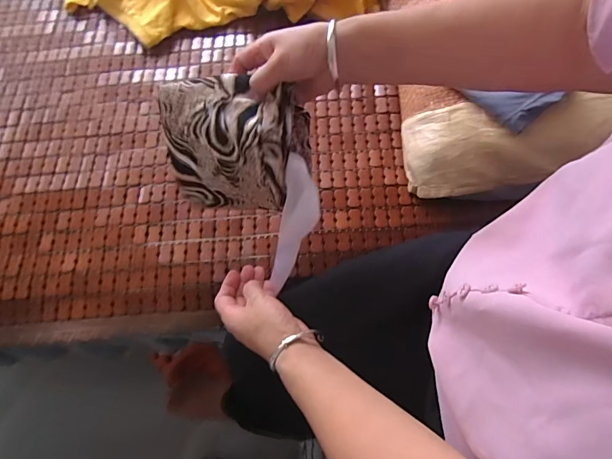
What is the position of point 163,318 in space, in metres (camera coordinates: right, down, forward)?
(-0.172, 0.108, 0.500)

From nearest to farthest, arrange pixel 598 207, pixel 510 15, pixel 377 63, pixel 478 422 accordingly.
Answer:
1. pixel 598 207
2. pixel 478 422
3. pixel 510 15
4. pixel 377 63

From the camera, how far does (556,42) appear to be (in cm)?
32.1

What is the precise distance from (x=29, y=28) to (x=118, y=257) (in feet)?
1.481

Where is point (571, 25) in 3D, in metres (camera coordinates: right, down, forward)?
(0.205, -0.157, 0.311)

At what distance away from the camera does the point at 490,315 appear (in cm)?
24.5

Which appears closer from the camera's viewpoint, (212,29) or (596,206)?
(596,206)

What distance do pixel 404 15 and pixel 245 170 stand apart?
0.202 metres

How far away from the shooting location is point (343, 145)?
0.582m

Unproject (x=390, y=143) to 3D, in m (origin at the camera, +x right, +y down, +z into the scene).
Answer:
(0.121, -0.122, 0.578)

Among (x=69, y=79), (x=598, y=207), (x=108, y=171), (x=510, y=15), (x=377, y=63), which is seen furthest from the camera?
(x=69, y=79)

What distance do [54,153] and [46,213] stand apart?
9.8 centimetres

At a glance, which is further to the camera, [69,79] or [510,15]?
[69,79]

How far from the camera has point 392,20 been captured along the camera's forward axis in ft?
1.176

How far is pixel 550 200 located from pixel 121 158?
1.768 ft

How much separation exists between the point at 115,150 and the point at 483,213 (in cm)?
51.8

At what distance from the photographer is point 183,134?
436 mm

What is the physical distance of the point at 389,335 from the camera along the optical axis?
1.392 feet

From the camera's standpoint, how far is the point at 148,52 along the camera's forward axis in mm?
660

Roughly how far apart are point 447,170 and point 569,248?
28.8 cm

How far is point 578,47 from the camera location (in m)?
0.314

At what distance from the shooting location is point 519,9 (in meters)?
0.326

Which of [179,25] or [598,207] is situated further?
[179,25]
